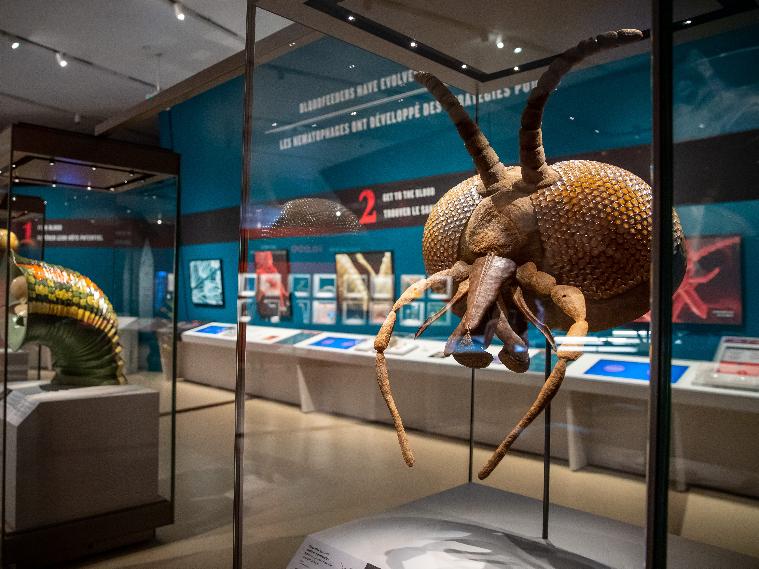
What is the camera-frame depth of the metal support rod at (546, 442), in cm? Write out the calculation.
Edge pixels: (549, 345), (545, 539)
Physical span across the line of sight ≈ 37.8 cm
Apparent span = √((549 − 545)² + (539 − 345)²) = 194 px
Focal length ≈ 550 px
Depth = focal length × physical span / apparent span = 550 × 37.8 / 194 = 107.2 cm
